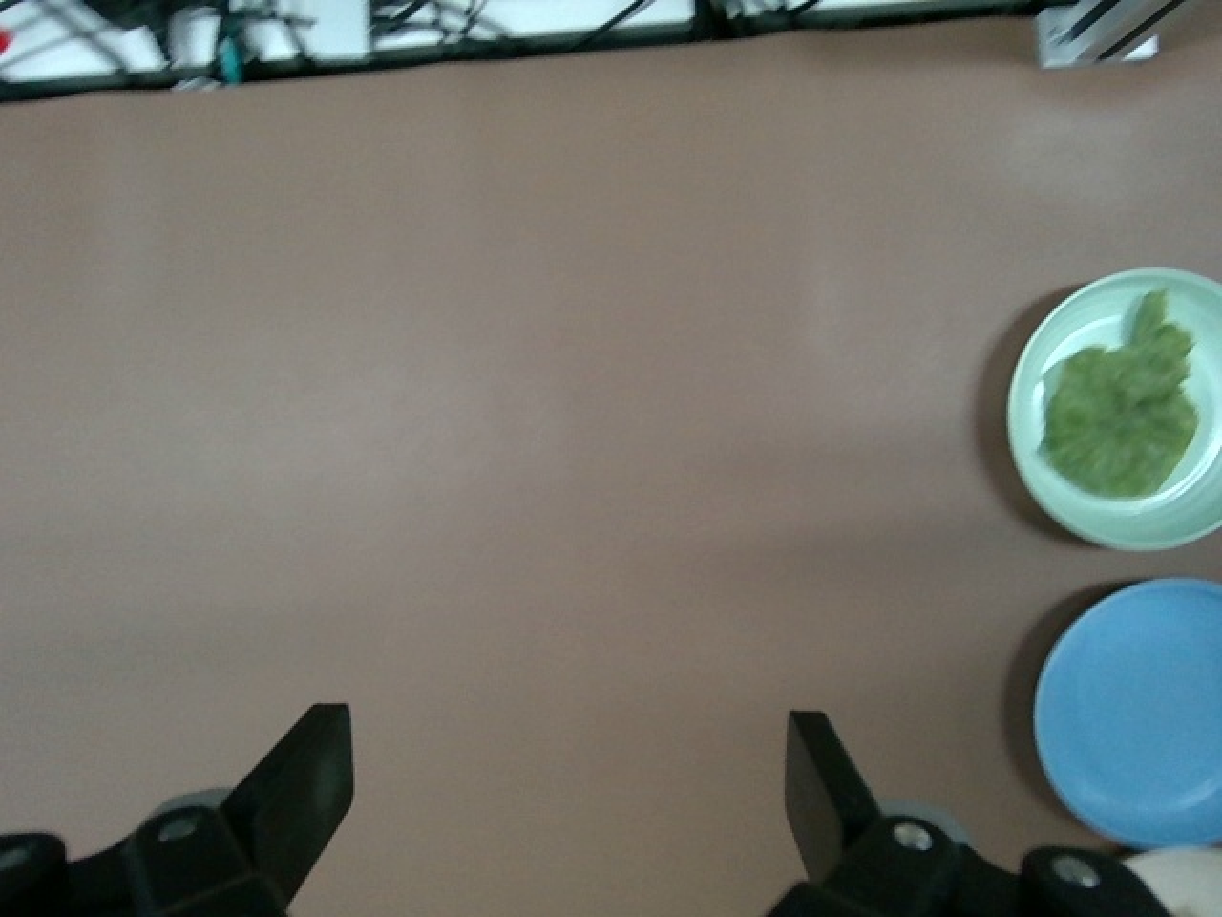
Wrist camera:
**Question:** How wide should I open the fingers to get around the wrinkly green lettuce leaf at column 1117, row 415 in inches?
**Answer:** approximately 4.7 inches

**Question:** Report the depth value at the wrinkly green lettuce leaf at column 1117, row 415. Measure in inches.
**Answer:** approximately 21.0 inches

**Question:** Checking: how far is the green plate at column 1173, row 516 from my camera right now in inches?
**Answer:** approximately 21.0 inches

